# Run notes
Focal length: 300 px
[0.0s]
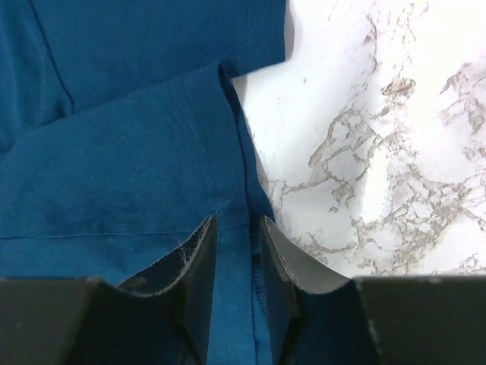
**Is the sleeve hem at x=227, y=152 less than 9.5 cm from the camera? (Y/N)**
N

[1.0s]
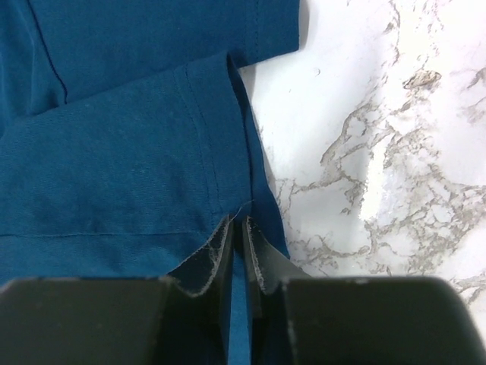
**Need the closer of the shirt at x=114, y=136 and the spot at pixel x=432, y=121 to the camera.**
spot at pixel x=432, y=121

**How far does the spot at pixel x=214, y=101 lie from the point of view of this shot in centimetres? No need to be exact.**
14

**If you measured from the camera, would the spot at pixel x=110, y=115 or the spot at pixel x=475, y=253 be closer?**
spot at pixel x=475, y=253

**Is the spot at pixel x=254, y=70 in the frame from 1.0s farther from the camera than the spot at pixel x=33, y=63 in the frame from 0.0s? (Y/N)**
N

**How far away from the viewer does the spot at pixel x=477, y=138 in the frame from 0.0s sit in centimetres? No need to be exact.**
13

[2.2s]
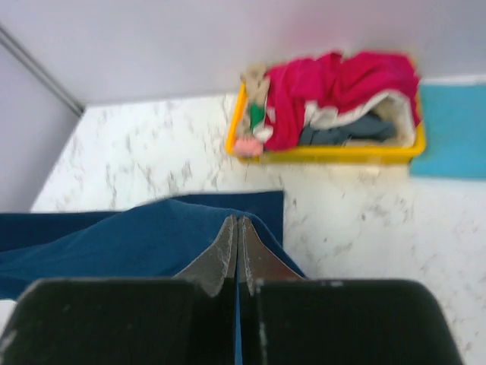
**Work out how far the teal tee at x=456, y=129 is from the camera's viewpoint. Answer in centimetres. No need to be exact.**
53

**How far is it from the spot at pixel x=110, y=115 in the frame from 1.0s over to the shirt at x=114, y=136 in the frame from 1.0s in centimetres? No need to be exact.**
1

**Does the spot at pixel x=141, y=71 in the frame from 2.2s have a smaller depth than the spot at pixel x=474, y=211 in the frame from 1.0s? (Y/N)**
N

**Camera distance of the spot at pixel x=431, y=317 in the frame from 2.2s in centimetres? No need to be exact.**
3

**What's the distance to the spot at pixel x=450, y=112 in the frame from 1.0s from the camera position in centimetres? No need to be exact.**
12

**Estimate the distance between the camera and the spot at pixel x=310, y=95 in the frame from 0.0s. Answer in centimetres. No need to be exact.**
14

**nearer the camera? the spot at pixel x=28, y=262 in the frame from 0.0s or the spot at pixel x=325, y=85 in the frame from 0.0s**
spot at pixel x=325, y=85 in the frame from 0.0s

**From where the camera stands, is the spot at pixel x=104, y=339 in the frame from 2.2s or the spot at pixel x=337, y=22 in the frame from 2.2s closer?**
spot at pixel x=104, y=339 in the frame from 2.2s

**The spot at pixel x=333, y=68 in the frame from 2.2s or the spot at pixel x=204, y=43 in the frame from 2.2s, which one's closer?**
spot at pixel x=333, y=68 in the frame from 2.2s

